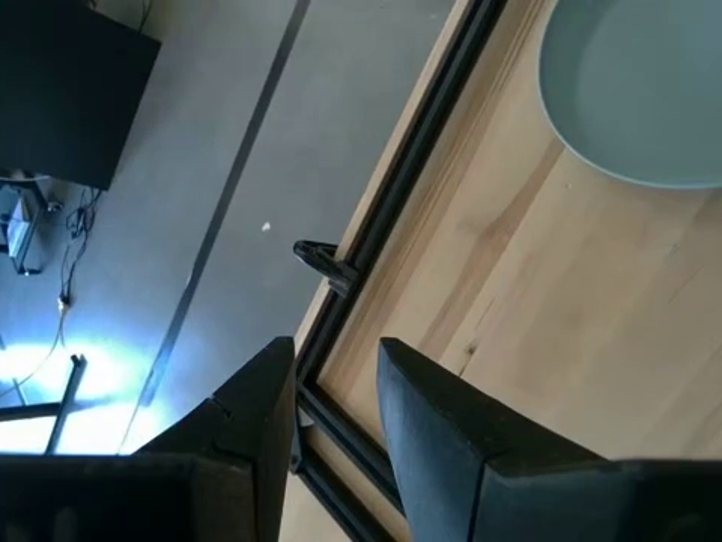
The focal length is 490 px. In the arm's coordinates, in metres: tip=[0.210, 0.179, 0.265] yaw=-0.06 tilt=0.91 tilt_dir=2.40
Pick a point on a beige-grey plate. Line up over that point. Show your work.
Beige-grey plate: at (658, 66)
Spot straight below the gripper: (627, 358)
Error right in the picture ≈ 0.037 m
Error up in the picture ≈ 0.181 m
Picture right, in the arm's axes = (cos(yaw), sin(yaw)) = (cos(-0.06), sin(-0.06)) = (0.998, -0.060)
Picture up, in the arm's axes = (-sin(yaw), cos(yaw)) = (0.060, 0.998)
Move = error right × picture right + error up × picture up = 0.037 × (0.998, -0.060) + 0.181 × (0.060, 0.998) = (0.048, 0.178) m
Target = tip + move = (0.210, 0.179) + (0.048, 0.178) = (0.258, 0.357) m
Length of the move = √(0.048² + 0.178²) = 0.184 m
Lined up before moving (within 0.02 m)? 0.184 ≥ 0.02, so no
